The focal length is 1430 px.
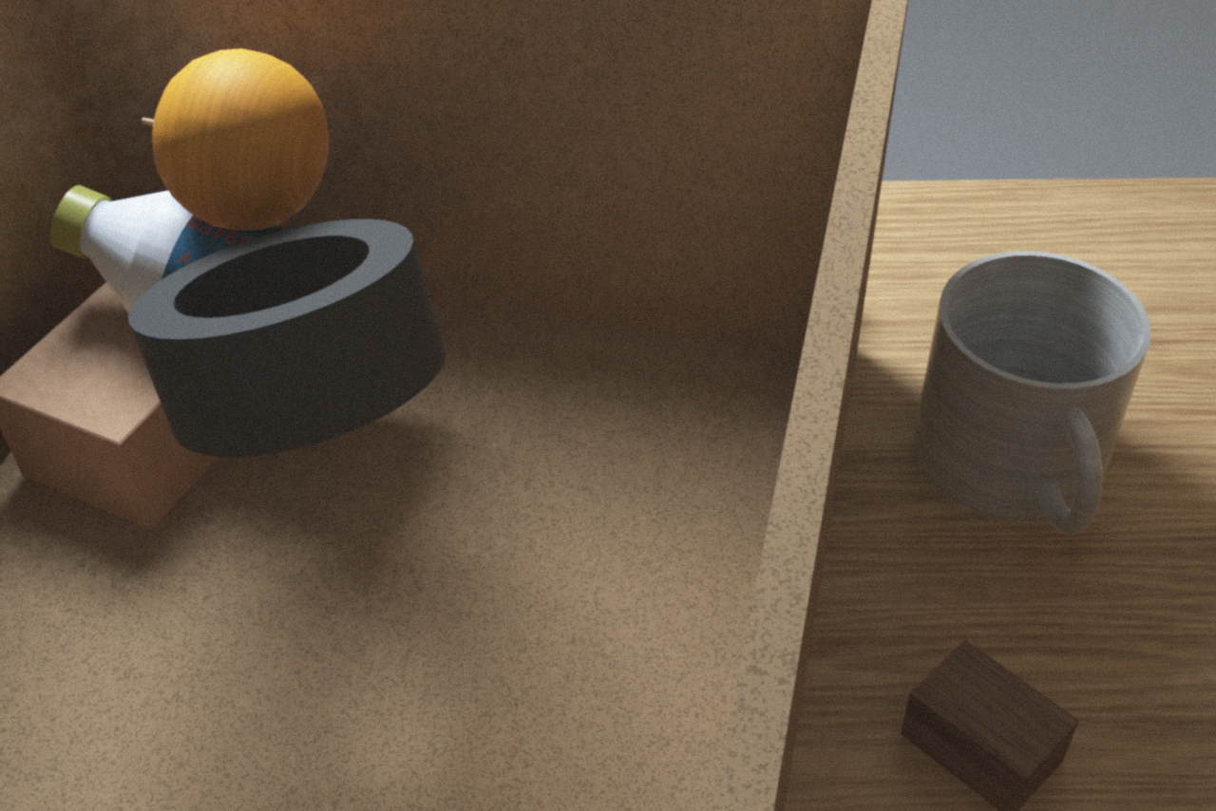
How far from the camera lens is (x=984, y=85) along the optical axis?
2394 millimetres

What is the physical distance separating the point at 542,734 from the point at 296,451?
0.650ft

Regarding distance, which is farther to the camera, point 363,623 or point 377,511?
point 377,511

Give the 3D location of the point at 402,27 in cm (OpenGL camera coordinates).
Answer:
(-9.2, 16.9, -63.9)

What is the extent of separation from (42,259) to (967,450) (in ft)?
1.452

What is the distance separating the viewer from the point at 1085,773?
557 millimetres

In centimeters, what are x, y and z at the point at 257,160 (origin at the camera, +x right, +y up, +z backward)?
(-14.1, 9.8, -57.5)

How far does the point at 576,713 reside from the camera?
22.70 inches

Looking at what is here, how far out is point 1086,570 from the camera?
0.627 meters

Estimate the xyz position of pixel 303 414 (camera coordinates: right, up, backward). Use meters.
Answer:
(-0.108, -0.003, -0.509)

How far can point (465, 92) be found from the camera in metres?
0.656

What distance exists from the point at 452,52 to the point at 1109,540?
366mm

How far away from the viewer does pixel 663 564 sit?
2.065 ft

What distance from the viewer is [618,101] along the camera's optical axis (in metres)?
0.640

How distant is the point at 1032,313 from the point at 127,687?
435 mm

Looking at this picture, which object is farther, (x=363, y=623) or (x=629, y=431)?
(x=629, y=431)

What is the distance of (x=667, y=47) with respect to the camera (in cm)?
61.5

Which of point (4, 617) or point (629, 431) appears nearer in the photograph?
point (4, 617)

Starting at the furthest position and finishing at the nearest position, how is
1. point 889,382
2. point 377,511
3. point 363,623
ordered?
point 889,382 → point 377,511 → point 363,623

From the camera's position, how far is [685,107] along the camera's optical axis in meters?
0.635

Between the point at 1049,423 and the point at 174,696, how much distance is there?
14.97 inches

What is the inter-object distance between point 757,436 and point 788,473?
0.309m

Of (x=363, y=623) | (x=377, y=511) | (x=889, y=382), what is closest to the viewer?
(x=363, y=623)
